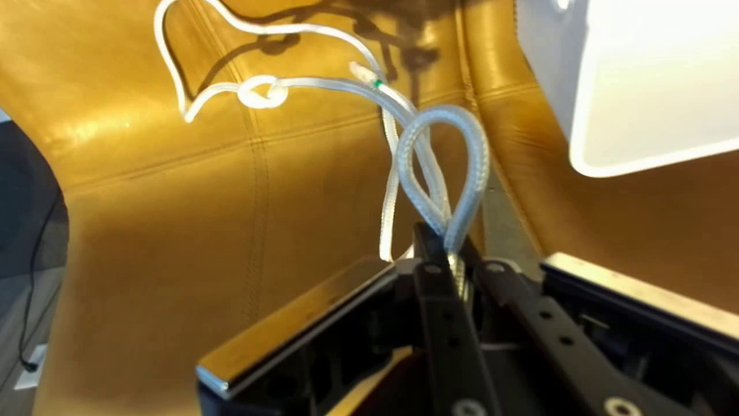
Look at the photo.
Query: Camera distance of the tan leather chair @ (173, 231) (millimetres)?
Result: around 396 mm
Query: Please report the distance between the lens and point (80, 221). (Unit: millimetres)
Result: around 410 mm
Query: Locate the knot and estimate the distance from the camera (millimetres).
Result: (262, 92), 390 mm
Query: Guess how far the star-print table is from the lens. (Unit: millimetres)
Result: I'd need a view that shows the star-print table, and this one doesn't.
Query: Check whether the distance from the camera to point (672, 255) exceeds 600 mm. True or false?
Result: false
